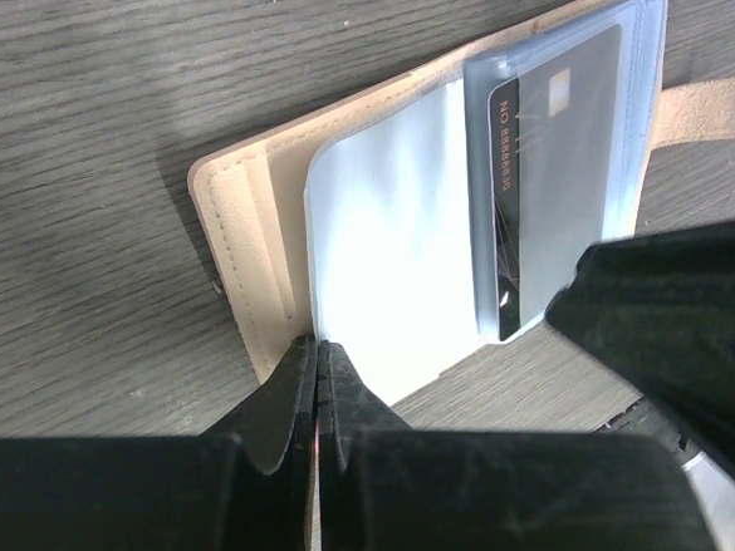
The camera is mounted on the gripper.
If this image were mirrored top-to-bottom, would the pale pocket leaf at (396, 256) then be to the right or left of the credit card at (557, 170)? left
Which way does the credit card at (557, 170) travel if it's shoved inward, toward the photo's middle, left or right? left
